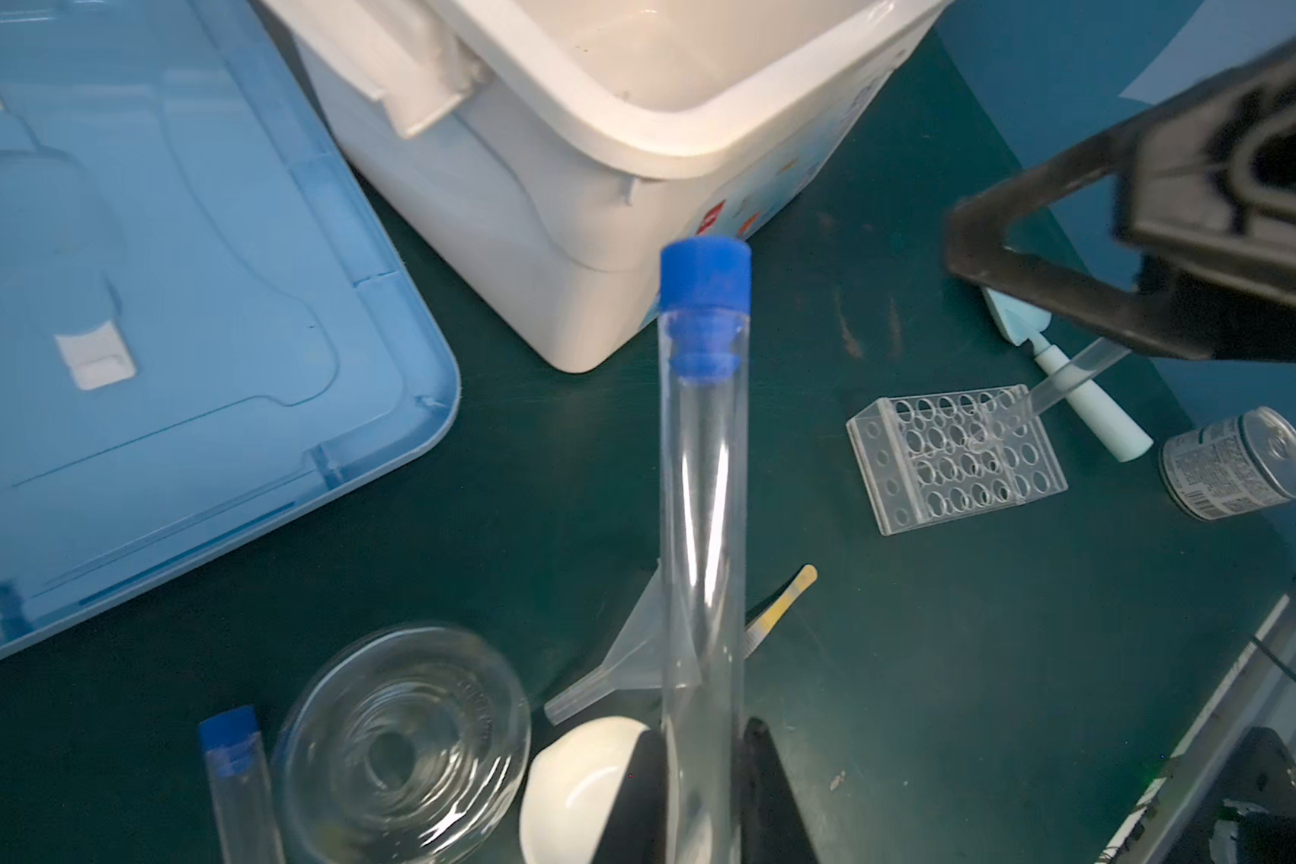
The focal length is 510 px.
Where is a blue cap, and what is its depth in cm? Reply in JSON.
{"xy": [708, 262], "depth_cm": 8.4}
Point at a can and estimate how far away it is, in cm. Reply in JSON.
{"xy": [1242, 465], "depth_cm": 38.5}
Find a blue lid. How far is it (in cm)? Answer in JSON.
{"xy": [216, 366], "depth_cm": 22.3}
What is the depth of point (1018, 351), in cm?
42.6
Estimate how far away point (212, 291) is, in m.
0.232
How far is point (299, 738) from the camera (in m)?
0.163
